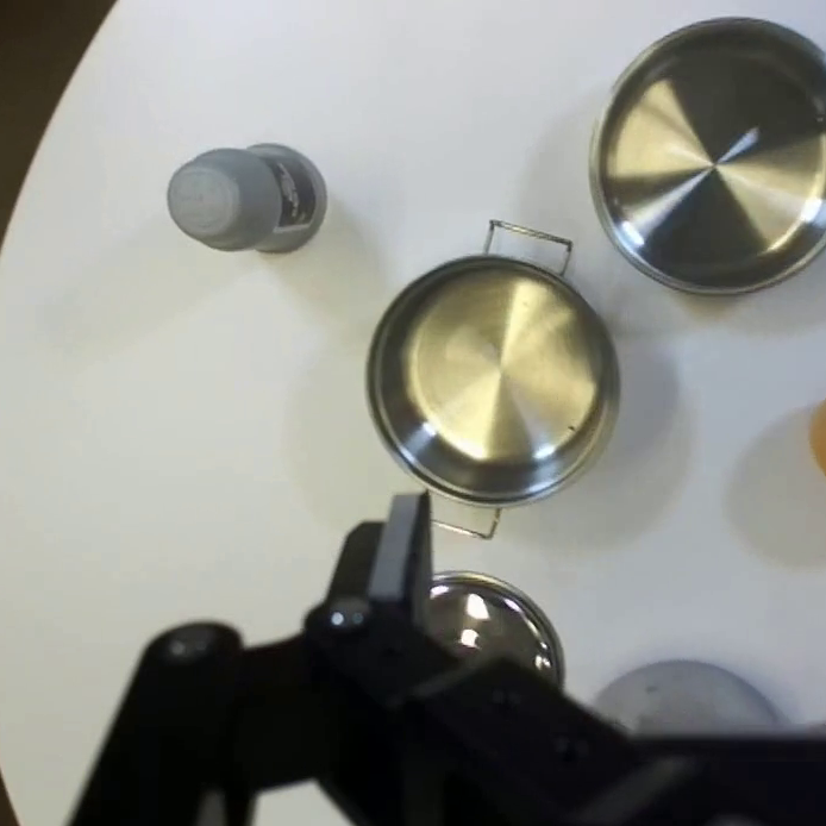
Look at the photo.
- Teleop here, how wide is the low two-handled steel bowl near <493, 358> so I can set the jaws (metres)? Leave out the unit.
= 0.097
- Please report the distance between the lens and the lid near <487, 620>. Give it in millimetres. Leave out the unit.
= 398
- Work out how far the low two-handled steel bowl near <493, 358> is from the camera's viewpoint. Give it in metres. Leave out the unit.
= 0.353
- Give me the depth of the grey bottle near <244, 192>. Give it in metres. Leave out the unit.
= 0.311
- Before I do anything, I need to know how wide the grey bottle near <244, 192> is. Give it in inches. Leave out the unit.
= 1.4
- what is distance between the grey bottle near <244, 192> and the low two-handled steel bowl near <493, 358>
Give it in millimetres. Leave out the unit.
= 112
